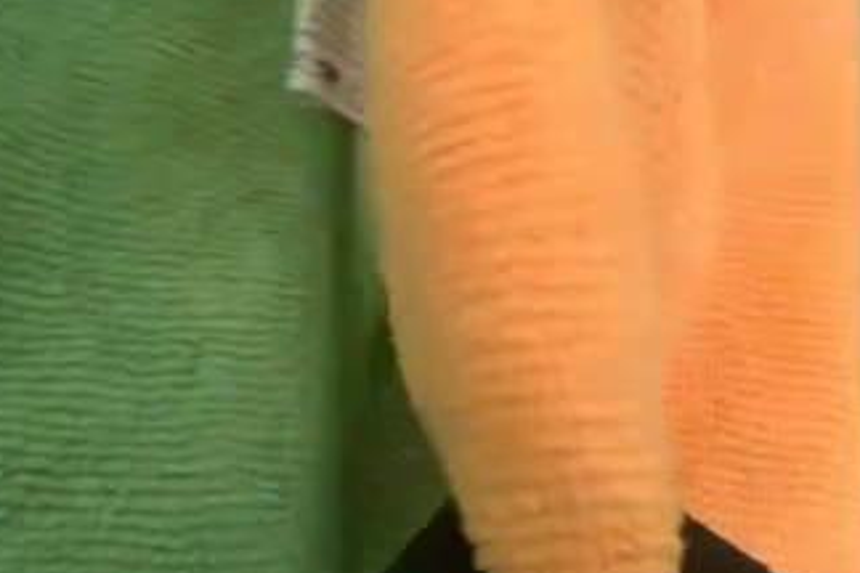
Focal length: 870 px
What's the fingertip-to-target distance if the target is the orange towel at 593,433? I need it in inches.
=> 1.4 in.
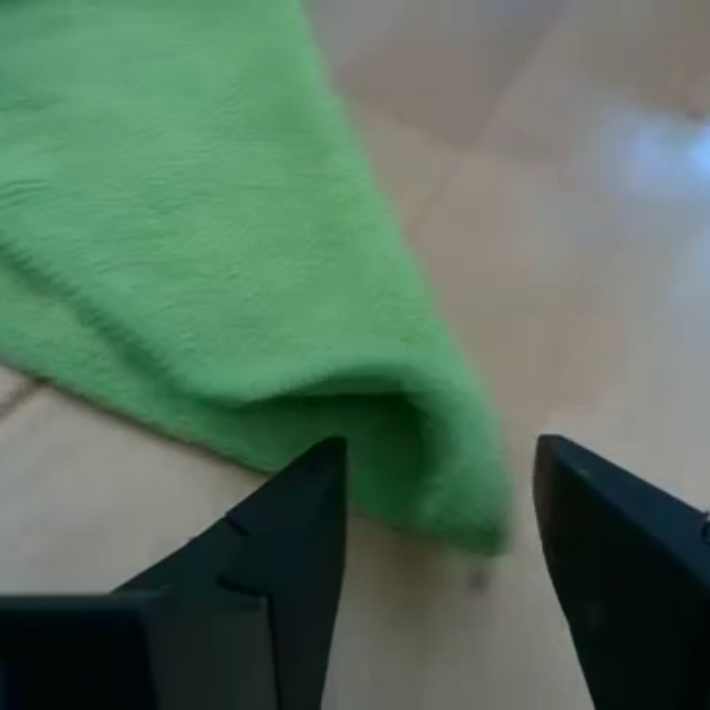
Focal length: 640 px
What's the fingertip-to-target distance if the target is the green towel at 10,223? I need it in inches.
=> 3.7 in.
